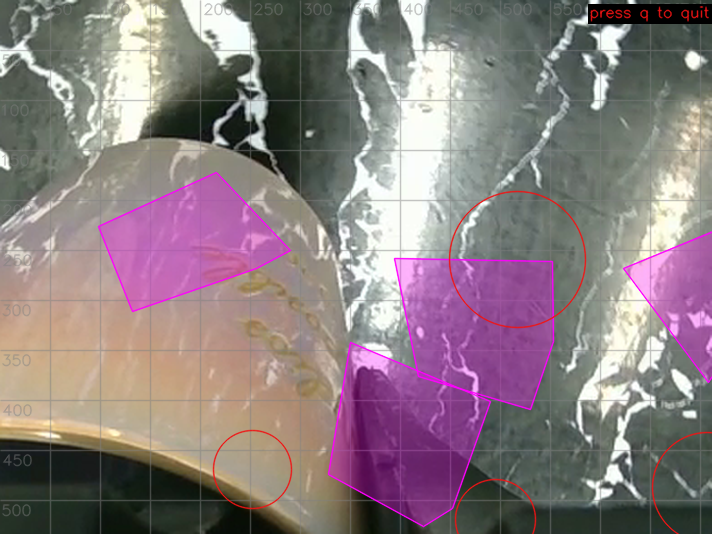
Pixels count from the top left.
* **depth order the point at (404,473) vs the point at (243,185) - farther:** the point at (243,185)
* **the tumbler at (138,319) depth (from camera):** 9.2 centimeters
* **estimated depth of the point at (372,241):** 25.6 centimeters
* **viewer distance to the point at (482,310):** 26.9 centimeters
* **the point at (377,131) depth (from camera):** 24.2 centimeters
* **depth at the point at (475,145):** 24.6 centimeters
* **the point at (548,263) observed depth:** 26.4 centimeters
